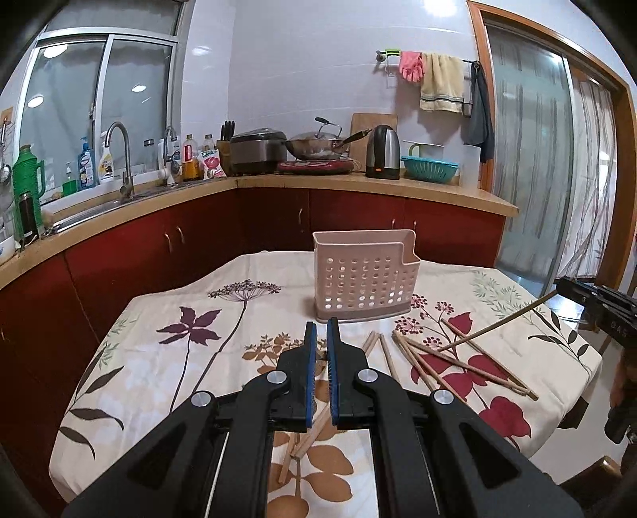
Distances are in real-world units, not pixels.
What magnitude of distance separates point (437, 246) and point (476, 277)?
9.78 inches

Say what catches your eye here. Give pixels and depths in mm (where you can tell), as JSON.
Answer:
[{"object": "pink perforated utensil basket", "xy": [364, 277], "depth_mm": 388}, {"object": "red-fronted kitchen counter", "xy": [358, 183], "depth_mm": 806}, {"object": "glass sliding door", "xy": [529, 159]}, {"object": "flowered cloth", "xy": [190, 319], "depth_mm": 410}]

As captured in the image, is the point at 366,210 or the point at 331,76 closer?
the point at 366,210

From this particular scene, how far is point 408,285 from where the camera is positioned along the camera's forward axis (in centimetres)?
41.5

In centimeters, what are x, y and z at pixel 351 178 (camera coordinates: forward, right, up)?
(88.3, 12.0, 33.9)

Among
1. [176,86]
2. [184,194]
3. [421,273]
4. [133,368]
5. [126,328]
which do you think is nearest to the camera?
[133,368]

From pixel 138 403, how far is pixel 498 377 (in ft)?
1.734

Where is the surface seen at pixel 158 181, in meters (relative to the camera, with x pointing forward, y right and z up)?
(1.070, -0.890, 0.478)

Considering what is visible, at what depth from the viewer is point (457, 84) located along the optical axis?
2.731 ft

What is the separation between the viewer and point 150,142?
1.001 metres

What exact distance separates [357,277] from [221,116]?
1701 mm

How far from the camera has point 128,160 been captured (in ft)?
2.640

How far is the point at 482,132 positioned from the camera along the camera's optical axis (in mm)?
871

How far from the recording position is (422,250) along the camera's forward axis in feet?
2.702

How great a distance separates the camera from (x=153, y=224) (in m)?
0.647

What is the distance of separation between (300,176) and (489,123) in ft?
3.264

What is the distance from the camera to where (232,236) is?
1.048 metres

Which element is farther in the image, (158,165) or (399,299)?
(158,165)
